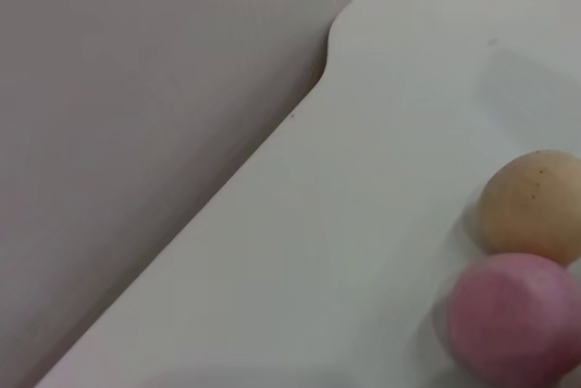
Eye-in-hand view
<question>Is the pink ball seen at (520, 320) too wide to fit in the gripper, which opens to 40 mm? True or false?</question>
<answer>true</answer>
<question>The spot occupied by the pink ball seen at (520, 320) is where the pale tan ball seen at (547, 206) needs to end up; what move in the camera's left/right, up/down and forward/back directions gets it there?</question>
<answer>left 20 mm, down 51 mm, back 26 mm</answer>
